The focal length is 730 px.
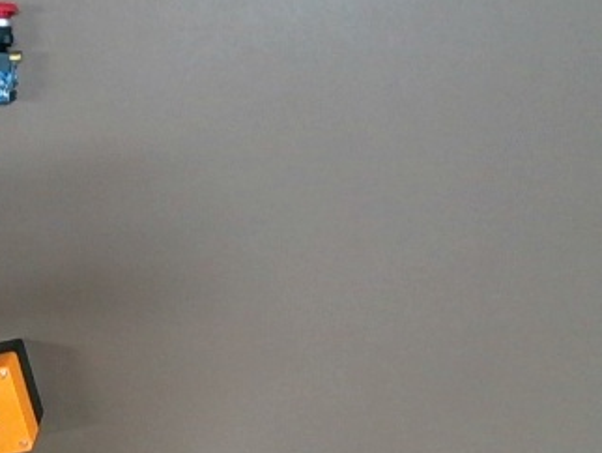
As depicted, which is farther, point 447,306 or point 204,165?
point 447,306

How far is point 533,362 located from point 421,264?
0.484 ft

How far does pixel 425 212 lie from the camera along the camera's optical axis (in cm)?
65.8

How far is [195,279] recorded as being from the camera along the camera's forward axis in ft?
2.08

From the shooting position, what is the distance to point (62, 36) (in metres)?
0.57

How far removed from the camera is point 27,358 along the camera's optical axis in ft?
2.05

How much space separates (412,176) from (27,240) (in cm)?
33.8

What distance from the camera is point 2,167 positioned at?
582mm

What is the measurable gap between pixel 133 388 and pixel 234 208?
19.0 centimetres

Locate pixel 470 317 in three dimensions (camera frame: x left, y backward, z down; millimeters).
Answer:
(-151, -690, 83)

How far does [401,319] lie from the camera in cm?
67.8

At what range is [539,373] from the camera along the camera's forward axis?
715 mm

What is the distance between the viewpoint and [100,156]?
595mm

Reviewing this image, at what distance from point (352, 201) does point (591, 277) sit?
0.769 ft

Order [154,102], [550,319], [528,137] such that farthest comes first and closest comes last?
[550,319], [528,137], [154,102]

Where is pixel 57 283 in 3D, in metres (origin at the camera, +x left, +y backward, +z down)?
(0.214, -0.613, 0.050)

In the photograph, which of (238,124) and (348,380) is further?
(348,380)

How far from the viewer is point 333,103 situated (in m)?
0.62

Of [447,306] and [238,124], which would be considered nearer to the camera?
[238,124]

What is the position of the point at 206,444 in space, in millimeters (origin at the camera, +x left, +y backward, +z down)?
(89, -674, 205)

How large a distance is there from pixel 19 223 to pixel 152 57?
0.597 feet

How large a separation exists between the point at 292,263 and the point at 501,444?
276 mm

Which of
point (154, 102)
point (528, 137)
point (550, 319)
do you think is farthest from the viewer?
point (550, 319)
